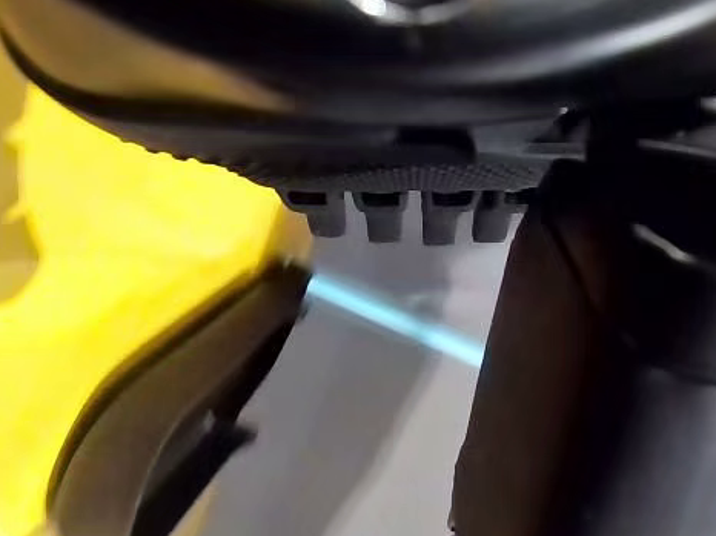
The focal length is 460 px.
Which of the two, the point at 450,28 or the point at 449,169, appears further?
the point at 449,169

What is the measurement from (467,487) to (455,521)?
1.3cm

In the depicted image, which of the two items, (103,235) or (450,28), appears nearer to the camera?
(450,28)

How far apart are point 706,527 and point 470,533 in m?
0.038

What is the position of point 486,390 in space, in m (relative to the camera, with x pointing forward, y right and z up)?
(0.074, 0.021, -0.021)

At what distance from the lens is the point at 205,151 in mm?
68

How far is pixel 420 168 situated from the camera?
0.071m

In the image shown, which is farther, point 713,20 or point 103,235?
point 103,235

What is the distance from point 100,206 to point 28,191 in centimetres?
3.5

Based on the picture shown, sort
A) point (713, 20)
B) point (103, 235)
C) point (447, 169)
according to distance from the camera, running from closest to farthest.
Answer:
point (713, 20)
point (447, 169)
point (103, 235)

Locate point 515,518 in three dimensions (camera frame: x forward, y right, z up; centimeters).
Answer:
(5.8, 2.1, -3.3)

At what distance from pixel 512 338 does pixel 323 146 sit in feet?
0.126

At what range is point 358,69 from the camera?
0.048 meters

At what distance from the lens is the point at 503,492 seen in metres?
0.062

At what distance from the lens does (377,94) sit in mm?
50

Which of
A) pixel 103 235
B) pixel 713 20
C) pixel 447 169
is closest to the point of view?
pixel 713 20

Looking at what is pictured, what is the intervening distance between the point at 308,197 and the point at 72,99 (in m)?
0.054

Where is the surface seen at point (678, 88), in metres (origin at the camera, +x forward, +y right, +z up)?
(0.046, 0.035, 0.020)

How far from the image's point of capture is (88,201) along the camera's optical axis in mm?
161

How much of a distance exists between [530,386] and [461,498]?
3.6cm

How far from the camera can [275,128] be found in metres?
0.057

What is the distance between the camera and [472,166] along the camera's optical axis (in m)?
0.069

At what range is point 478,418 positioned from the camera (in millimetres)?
77
